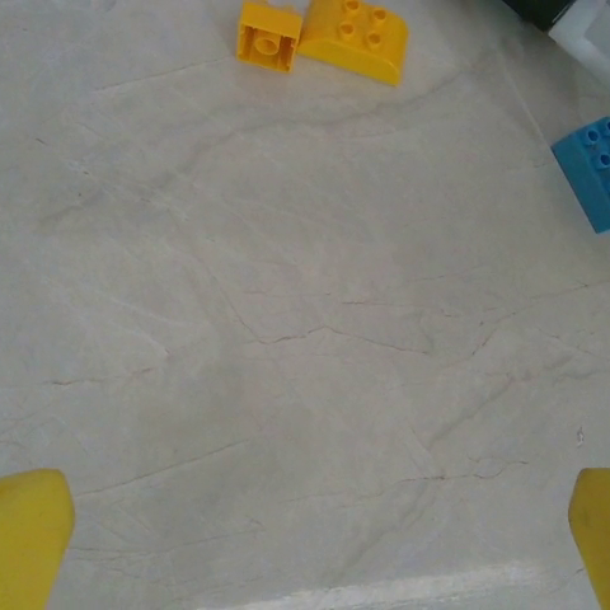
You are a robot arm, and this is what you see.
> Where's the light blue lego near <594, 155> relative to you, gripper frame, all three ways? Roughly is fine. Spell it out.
seventeen centimetres right, two centimetres up and twenty-four centimetres forward
